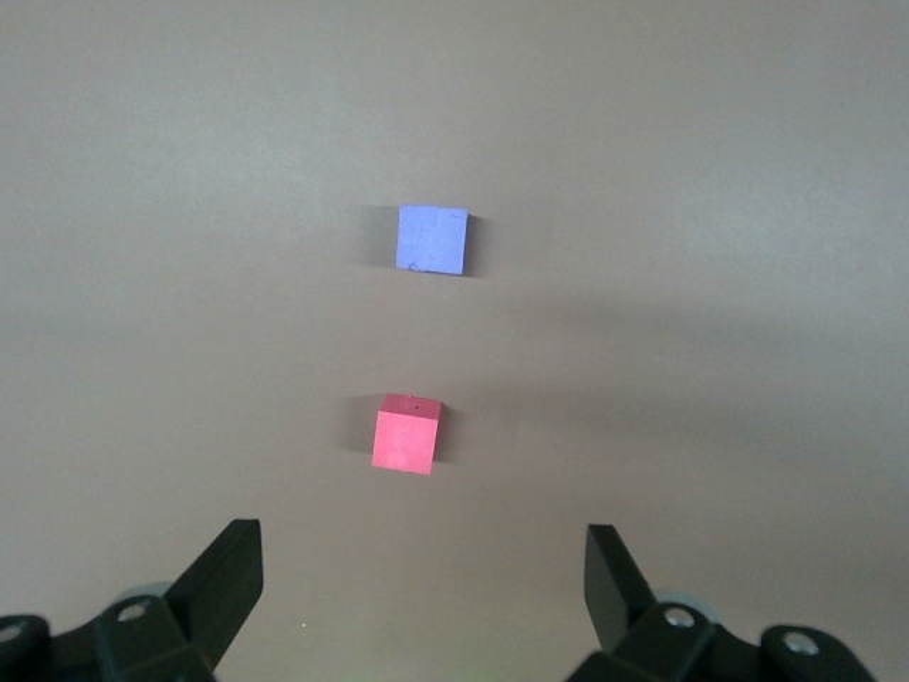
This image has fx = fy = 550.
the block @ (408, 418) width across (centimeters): 5.9
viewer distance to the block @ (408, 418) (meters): 0.544
